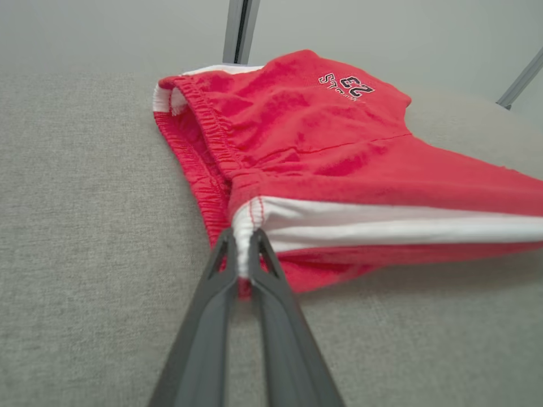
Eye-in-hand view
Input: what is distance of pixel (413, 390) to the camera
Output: 0.146 meters or so.
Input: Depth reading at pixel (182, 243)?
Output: Roughly 0.160 meters from the viewpoint.
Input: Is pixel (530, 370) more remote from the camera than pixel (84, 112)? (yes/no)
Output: no
